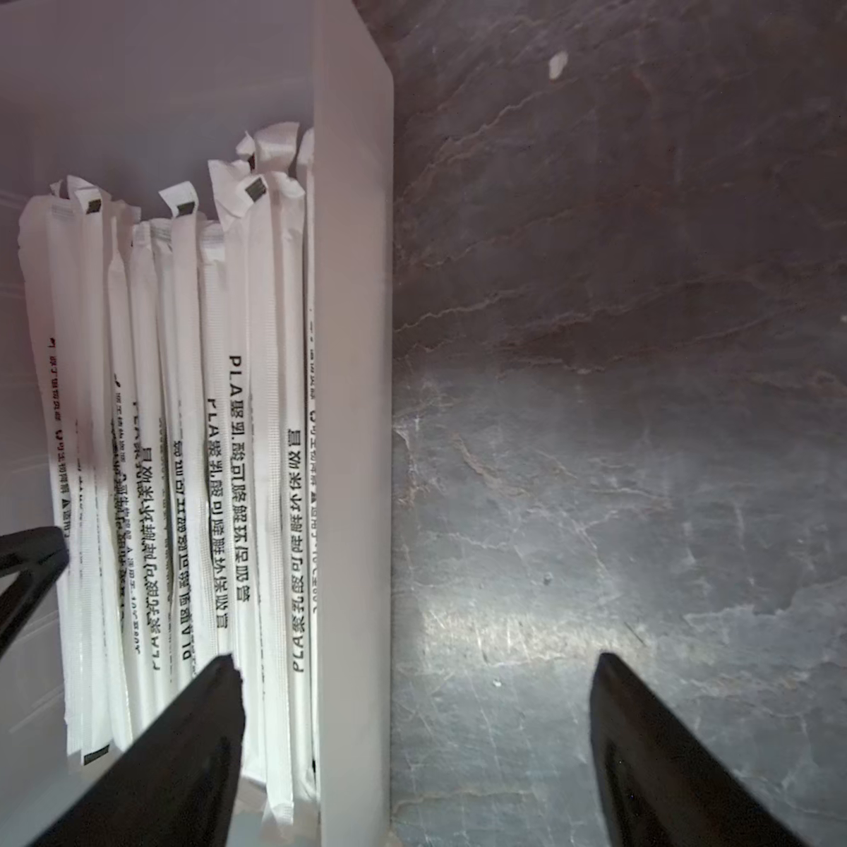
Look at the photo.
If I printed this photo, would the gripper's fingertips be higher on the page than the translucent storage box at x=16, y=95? No.
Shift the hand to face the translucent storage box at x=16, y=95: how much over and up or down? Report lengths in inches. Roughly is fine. You'd go 6 inches to the left and 4 inches up.
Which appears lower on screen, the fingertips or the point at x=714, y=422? The fingertips are lower in the camera image.
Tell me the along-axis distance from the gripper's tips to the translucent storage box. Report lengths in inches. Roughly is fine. It's 6 inches.
